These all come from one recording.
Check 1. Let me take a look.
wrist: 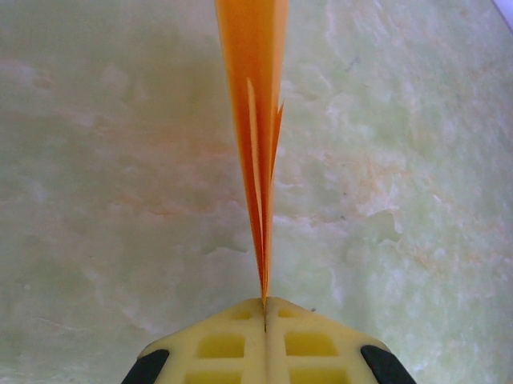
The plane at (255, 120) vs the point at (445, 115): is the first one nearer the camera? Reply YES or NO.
YES
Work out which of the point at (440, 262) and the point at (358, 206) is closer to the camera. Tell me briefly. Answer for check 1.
Going with the point at (358, 206).
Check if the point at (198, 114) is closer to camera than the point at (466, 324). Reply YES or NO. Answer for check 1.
YES
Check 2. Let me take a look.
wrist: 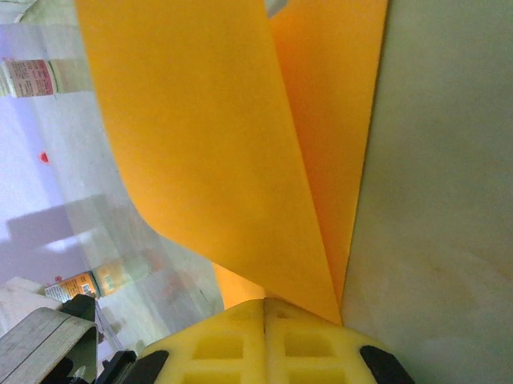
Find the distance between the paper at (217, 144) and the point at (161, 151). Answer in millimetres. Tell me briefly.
Roughly 12 millimeters in a straight line.
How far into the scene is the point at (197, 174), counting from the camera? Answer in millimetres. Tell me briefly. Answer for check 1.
Maybe 179 millimeters.
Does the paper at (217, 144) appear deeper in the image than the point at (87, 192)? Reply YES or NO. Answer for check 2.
NO
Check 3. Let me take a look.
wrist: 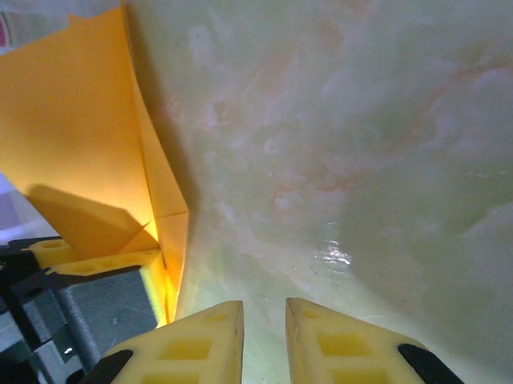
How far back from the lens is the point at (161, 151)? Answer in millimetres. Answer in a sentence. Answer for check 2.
I'd say 66 millimeters.
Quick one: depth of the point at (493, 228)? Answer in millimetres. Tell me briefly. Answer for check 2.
44 millimeters, roughly.
